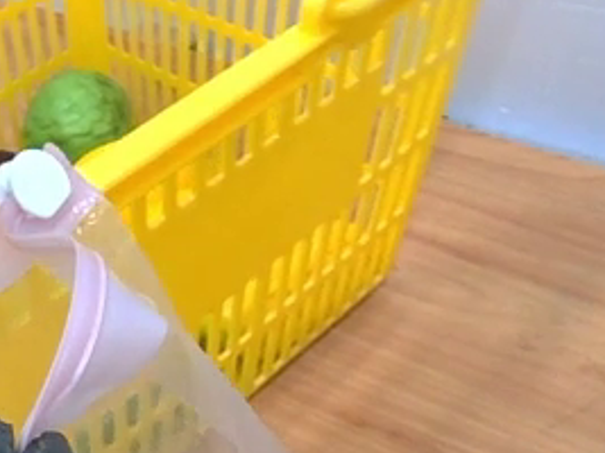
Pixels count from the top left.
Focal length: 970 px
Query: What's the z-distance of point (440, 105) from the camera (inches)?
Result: Maybe 19.8 inches.
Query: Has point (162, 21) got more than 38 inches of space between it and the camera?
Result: No.
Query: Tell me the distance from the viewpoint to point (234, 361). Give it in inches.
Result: About 18.5 inches.
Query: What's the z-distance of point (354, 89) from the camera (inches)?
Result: Around 16.6 inches.
